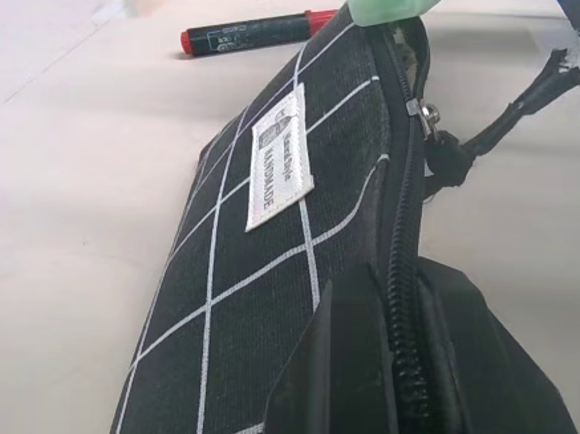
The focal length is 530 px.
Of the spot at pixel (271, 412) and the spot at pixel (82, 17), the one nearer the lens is the spot at pixel (271, 412).
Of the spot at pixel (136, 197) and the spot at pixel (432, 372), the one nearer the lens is the spot at pixel (432, 372).
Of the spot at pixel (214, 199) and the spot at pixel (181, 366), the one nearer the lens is the spot at pixel (181, 366).
